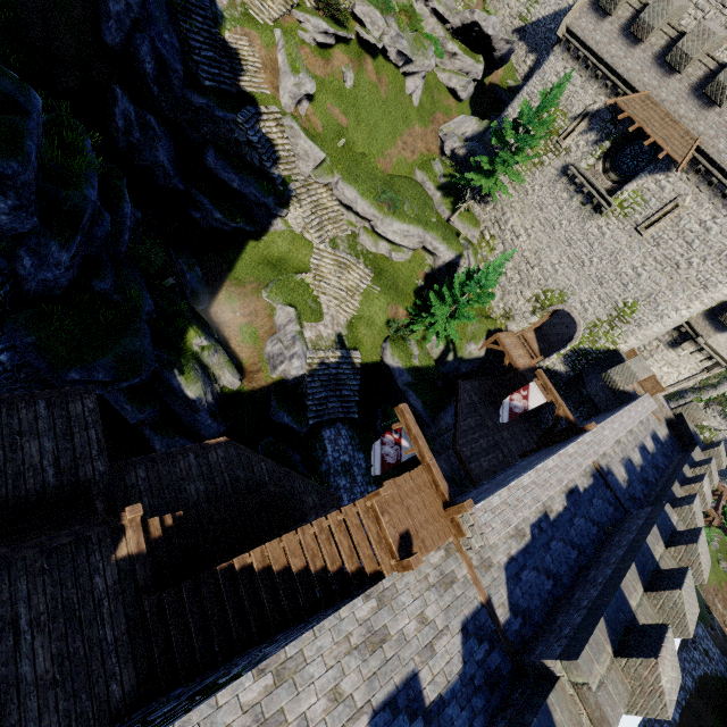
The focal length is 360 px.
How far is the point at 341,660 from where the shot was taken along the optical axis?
7.08 metres

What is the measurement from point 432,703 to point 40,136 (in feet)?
58.0

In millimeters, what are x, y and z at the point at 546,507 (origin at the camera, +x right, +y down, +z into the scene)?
(6577, 5151, 13031)

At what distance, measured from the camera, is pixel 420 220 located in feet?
84.5

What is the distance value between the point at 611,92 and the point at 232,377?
94.9 feet

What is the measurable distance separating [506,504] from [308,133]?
2321 cm

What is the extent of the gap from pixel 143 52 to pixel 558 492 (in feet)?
84.7

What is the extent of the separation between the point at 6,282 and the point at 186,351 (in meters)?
6.36

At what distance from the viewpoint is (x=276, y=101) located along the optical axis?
70.9ft

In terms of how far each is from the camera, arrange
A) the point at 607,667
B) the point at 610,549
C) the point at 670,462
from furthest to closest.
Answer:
the point at 670,462 > the point at 610,549 > the point at 607,667

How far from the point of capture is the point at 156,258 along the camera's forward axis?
1631 cm

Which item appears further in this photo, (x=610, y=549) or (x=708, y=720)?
(x=708, y=720)

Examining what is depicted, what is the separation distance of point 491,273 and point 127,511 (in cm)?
2025

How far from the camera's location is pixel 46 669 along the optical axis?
6895 millimetres

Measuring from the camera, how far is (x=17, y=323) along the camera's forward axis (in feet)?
36.6

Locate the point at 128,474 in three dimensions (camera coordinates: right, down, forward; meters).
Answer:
(-7.69, 3.63, 11.91)

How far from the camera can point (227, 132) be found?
1939 centimetres

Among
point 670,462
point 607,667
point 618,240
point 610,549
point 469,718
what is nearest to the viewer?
point 469,718

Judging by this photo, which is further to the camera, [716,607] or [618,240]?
[716,607]

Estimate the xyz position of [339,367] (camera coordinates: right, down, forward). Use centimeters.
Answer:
(-147, 24, 2184)

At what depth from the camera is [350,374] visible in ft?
73.4

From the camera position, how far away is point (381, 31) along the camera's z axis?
78.9ft

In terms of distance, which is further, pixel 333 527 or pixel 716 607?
pixel 716 607
